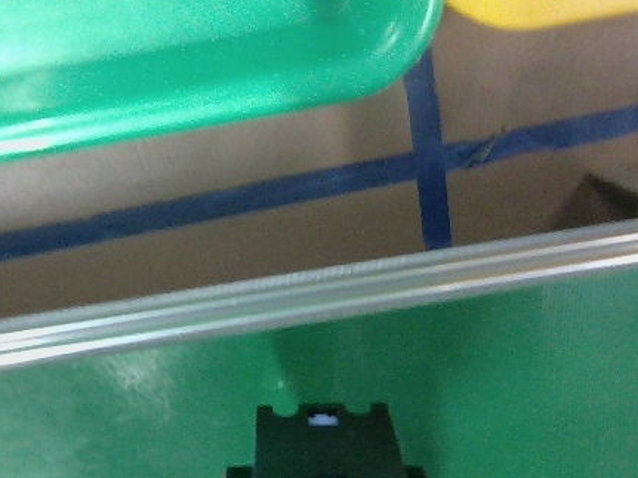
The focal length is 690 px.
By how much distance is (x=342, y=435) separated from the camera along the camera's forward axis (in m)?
0.151

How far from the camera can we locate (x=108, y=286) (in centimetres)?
23.7

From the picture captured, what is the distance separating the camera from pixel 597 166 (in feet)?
0.799

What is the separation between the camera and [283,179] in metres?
0.232

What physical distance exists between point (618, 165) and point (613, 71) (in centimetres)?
3.2

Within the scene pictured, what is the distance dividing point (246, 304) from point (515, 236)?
0.114 metres

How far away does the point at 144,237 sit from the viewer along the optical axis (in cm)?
23.3

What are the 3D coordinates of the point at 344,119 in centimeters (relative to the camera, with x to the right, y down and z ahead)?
(0.8, -3.9, 22.8)

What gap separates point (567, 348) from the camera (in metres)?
0.188

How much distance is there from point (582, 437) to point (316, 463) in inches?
3.75

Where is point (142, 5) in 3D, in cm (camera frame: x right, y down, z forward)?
(-5.2, -7.0, 20.4)

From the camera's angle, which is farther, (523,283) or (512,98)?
(512,98)

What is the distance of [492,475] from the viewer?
0.201 metres

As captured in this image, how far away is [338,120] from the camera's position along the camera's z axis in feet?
0.747

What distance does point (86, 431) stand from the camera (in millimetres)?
182

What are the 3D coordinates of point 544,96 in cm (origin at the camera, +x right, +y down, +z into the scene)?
(7.4, -4.7, 23.3)

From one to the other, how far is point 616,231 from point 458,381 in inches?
2.35

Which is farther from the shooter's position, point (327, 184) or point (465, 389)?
point (327, 184)

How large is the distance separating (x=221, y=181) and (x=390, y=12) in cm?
7.7

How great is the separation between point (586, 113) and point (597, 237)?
6.2 centimetres
